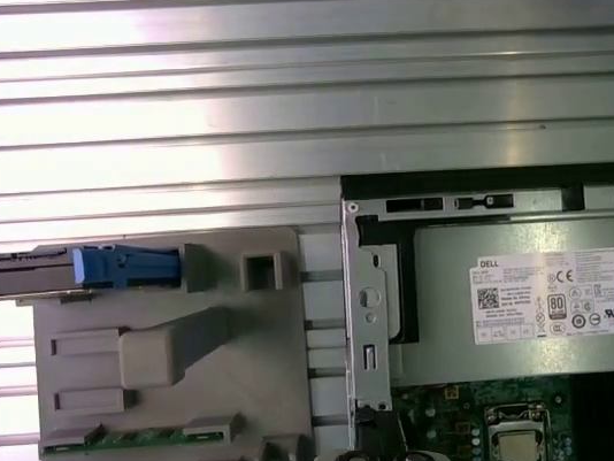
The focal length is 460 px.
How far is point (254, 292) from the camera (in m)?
0.37
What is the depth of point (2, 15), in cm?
37.9
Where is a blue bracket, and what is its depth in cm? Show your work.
Position in the image: (119, 267)
Edge pixels: (127, 246), (127, 286)
Span in pixels = 286 - 246 = 40 px
Actual span ≈ 2.3 cm
Depth = focal length * actual span / span in pixels = 460 * 2.3 / 40 = 26.4 cm
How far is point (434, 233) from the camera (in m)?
0.22
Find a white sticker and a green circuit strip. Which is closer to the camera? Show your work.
White sticker: pixel (559, 294), depth ≈ 22.2 cm
Green circuit strip: pixel (160, 436), depth ≈ 34.9 cm
Compare the depths: 22.2 < 34.9
Answer: white sticker
